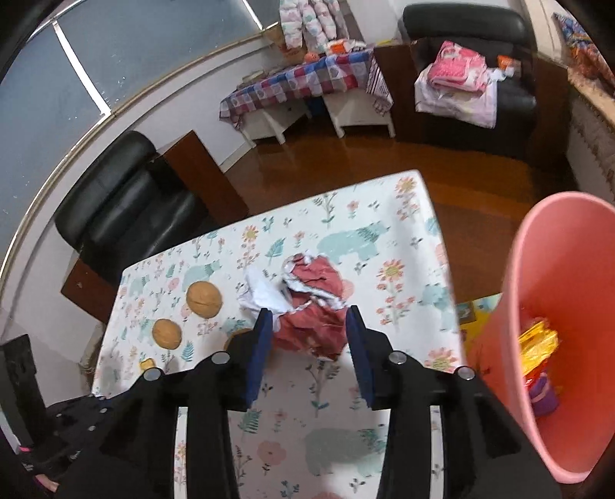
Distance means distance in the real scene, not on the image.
I'm wondering how far the spot at pixel x=238, y=288 is from the spot at pixel x=452, y=366.
Answer:
20.3 cm
The spot at pixel x=389, y=95 is how far from the spot at pixel x=416, y=264?
Answer:
109.6 cm
I need the depth offset of the spot at pixel x=389, y=95 relative to the spot at pixel x=416, y=264, please.
Answer:
72.7 cm
What is the depth value of the spot at pixel x=452, y=366?
Answer:
11.3 cm
The spot at pixel x=238, y=288 closer than 10 cm to the lens?
Answer:
No
Tell me the distance between the spot at pixel x=343, y=86 and the spot at pixel x=328, y=204.
Answer:
113.6 cm
Under 50 cm from the camera, the spot at pixel x=195, y=221?
Answer:
No
